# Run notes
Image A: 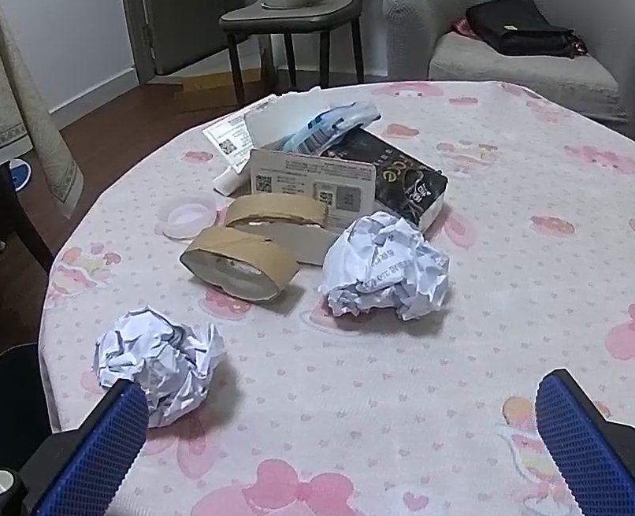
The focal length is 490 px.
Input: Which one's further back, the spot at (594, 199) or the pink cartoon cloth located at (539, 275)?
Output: the spot at (594, 199)
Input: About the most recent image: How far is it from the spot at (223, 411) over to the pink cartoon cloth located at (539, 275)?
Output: 18.0 centimetres
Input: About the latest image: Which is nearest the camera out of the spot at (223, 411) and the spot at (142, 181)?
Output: the spot at (223, 411)
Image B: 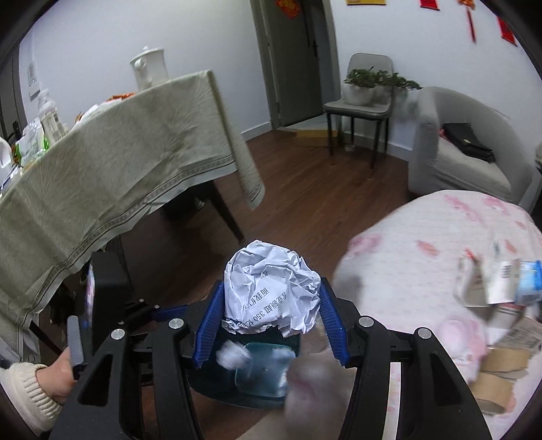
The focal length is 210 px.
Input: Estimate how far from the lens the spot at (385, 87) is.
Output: 99.1 centimetres
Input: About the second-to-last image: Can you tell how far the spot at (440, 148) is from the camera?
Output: 37.4 centimetres
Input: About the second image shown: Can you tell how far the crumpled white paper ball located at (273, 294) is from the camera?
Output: 9.6 centimetres
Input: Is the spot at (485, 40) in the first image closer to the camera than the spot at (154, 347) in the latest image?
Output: no
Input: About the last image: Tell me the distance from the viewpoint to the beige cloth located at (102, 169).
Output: 32.3 centimetres
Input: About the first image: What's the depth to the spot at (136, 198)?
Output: 35.2 centimetres
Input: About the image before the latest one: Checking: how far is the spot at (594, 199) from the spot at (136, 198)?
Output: 33.9 centimetres
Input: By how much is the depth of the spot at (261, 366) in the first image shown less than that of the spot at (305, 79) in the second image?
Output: 186.5 centimetres
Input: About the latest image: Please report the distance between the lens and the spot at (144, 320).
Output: 20.6 centimetres
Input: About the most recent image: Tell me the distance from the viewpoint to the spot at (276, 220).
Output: 104.1 centimetres
